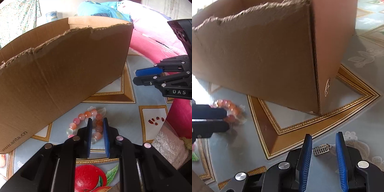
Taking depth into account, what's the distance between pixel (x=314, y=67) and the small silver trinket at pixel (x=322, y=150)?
7.4 centimeters.
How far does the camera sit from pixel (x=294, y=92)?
12.7 centimeters.
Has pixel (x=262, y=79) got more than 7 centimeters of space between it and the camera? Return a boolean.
True
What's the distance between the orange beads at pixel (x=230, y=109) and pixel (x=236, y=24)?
11.6 centimeters.
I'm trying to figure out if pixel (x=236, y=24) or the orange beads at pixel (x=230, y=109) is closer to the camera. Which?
Pixel (x=236, y=24).
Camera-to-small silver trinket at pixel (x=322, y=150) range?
11.9 centimeters.
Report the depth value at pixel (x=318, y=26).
7.6 centimeters.
